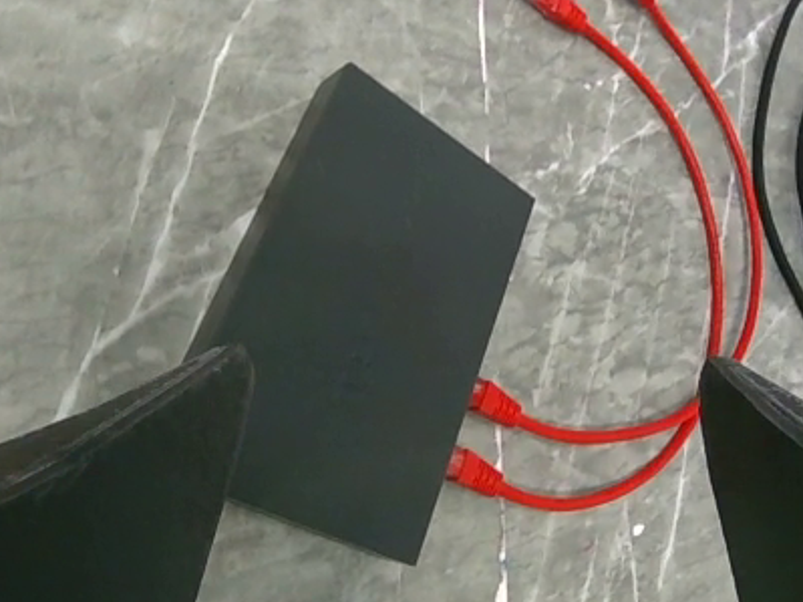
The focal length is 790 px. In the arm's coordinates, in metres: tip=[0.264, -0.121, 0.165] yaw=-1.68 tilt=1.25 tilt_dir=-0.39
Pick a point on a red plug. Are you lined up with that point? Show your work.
Red plug: pixel (560, 9)
Where the gripper would land if lowered straight down: (195, 416)
Gap right in the image ~ 0.153 m
Gap up in the image ~ 0.213 m
Image right, in the arm's axes = (cos(yaw), sin(yaw)) = (cos(-1.68), sin(-1.68)) = (-0.109, -0.994)
Image up, in the arm's axes = (-sin(yaw), cos(yaw)) = (0.994, -0.109)
Move = gap right * image right + gap up * image up = 0.153 * (-0.109, -0.994) + 0.213 * (0.994, -0.109) = (0.195, -0.175) m
New position = tip + move = (0.264, -0.121) + (0.195, -0.175) = (0.459, -0.296) m
Length of the move = sqrt(0.195**2 + (-0.175)**2) = 0.262 m
Lined up (within 0.02 m)? 0.262 >= 0.02, so no
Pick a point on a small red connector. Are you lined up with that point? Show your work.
Small red connector: pixel (471, 470)
Where the gripper would land if lowered straight down: (195, 416)
Gap right in the image ~ 0.105 m
Gap up in the image ~ -0.015 m
Image right, in the arm's axes = (cos(yaw), sin(yaw)) = (cos(-1.68), sin(-1.68)) = (-0.109, -0.994)
Image up, in the arm's axes = (-sin(yaw), cos(yaw)) = (0.994, -0.109)
Move = gap right * image right + gap up * image up = 0.105 * (-0.109, -0.994) + (-0.015) * (0.994, -0.109) = (-0.026, -0.103) m
New position = tip + move = (0.264, -0.121) + (-0.026, -0.103) = (0.238, -0.224) m
Length of the move = sqrt((-0.026)**2 + (-0.103)**2) = 0.106 m
Lined up (within 0.02 m)? 0.106 >= 0.02, so no
